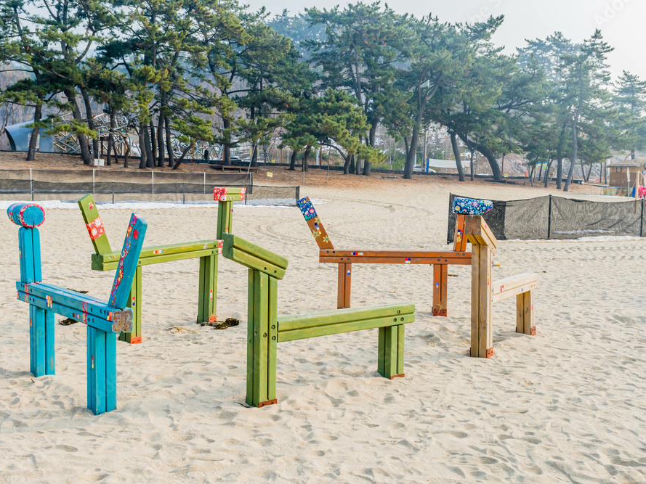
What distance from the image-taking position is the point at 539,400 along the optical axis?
13.8 feet

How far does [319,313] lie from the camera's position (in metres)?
4.23

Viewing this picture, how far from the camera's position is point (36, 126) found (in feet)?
109

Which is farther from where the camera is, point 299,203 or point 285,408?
point 299,203

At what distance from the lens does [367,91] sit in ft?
155

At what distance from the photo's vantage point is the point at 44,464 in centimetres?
298

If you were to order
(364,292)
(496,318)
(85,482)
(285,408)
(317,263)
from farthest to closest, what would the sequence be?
1. (317,263)
2. (364,292)
3. (496,318)
4. (285,408)
5. (85,482)

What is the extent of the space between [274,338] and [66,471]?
150cm

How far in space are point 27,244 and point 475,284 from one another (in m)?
3.71

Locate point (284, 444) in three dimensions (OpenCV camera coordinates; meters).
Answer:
(-0.23, 1.20, 3.37)

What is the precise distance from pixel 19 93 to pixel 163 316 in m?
31.9

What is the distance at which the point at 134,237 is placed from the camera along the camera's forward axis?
3.29m

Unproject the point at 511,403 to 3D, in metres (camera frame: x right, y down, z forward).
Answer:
(1.37, 1.17, 4.16)

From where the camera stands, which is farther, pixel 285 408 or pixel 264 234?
pixel 264 234

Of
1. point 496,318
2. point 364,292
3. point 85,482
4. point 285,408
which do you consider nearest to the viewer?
point 85,482

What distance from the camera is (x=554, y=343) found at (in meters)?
5.83

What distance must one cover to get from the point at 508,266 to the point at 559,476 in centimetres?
841

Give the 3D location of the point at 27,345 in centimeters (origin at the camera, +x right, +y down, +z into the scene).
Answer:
(-268, 94, 516)

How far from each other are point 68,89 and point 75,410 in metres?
36.3

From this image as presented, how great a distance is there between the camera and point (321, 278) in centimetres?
928

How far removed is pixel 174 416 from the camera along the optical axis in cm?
371

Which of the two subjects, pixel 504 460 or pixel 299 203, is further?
pixel 299 203

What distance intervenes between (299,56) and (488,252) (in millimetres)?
44515
